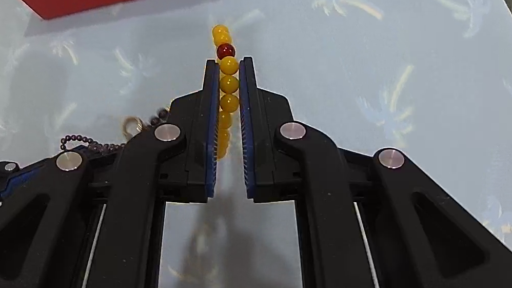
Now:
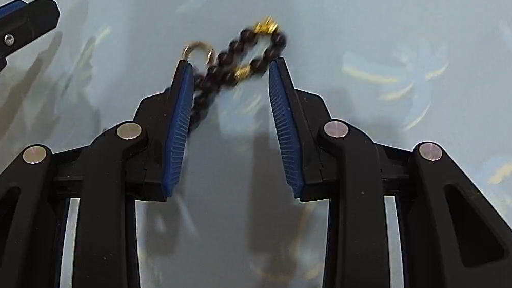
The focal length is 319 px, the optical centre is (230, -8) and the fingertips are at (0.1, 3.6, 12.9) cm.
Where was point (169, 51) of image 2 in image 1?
[115, 124]
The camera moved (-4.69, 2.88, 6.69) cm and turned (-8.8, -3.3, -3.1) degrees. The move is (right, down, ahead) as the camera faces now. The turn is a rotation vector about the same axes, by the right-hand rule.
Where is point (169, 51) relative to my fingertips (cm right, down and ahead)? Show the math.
In image 1: (115, 124)
Lens distortion: too large to triangulate
Estimated depth ≈ 17.2 cm
Right of the camera = (x - centre x) × depth / focal length = (169 - 230) × 17.2 / 319 = -3.3 cm
Down from the camera = (y - centre y) × depth / focal length = (51 - (-8)) × 17.2 / 319 = 3.2 cm
Offset = (right, down, depth) - fingertips = (-3.3, 3.2, 17.2) - (0.1, 3.6, 12.9) = (-3.4, -0.4, 4.3) cm
Between the fingers? no
